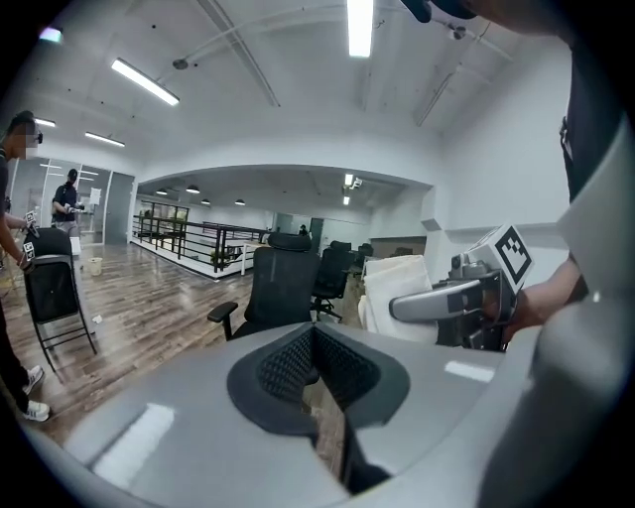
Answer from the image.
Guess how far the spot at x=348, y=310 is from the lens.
233.5 centimeters

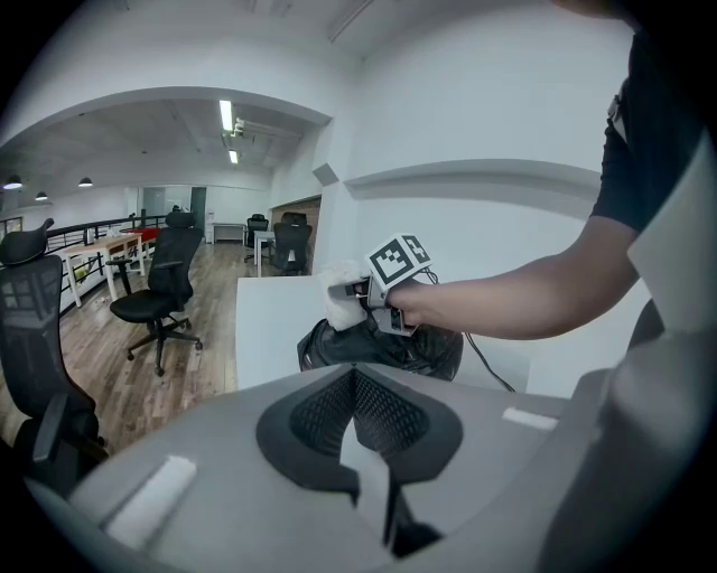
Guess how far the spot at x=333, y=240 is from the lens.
164.3 centimeters

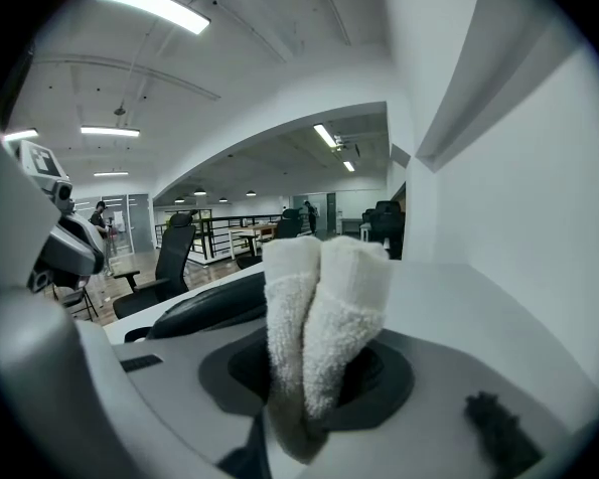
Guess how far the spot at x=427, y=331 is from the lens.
20.8 centimeters

